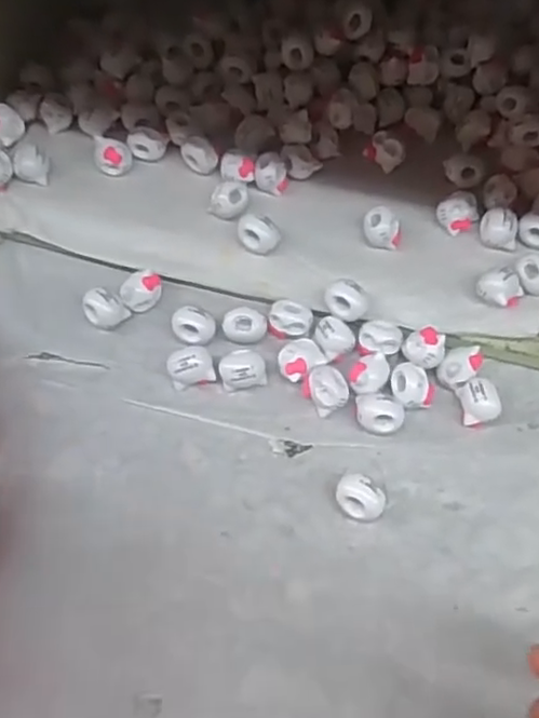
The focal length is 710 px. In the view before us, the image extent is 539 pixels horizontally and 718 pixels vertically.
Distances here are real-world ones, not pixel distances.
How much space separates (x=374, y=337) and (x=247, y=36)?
0.821 ft

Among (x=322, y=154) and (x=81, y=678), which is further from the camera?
(x=322, y=154)

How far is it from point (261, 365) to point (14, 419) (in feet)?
0.463

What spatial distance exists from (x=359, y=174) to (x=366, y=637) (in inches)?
11.43

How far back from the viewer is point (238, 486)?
1.249 ft

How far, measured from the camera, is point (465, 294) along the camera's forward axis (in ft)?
1.365

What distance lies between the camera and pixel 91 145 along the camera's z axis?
0.481 metres

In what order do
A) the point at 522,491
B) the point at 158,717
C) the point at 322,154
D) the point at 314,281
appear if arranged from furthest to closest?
1. the point at 322,154
2. the point at 314,281
3. the point at 522,491
4. the point at 158,717

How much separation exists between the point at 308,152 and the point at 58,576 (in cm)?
29.6

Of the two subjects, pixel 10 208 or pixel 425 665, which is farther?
pixel 10 208

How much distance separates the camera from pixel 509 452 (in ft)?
1.250

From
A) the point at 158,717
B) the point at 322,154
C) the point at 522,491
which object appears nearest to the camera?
the point at 158,717

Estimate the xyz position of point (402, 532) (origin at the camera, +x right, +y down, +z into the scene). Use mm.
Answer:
(68, 89, 366)

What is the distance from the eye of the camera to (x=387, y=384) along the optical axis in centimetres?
39.8

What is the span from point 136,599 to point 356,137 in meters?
0.331

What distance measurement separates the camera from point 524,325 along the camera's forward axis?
403mm

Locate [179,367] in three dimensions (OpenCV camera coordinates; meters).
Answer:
(-0.050, 0.005, 0.400)

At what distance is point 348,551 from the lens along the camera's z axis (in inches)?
14.25

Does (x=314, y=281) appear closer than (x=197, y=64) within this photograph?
Yes

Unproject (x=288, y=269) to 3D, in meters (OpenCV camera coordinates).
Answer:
(0.012, -0.055, 0.438)

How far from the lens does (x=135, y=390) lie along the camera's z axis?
0.415 metres

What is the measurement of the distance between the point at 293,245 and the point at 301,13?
191mm

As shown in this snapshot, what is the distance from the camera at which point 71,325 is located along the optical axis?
0.438m
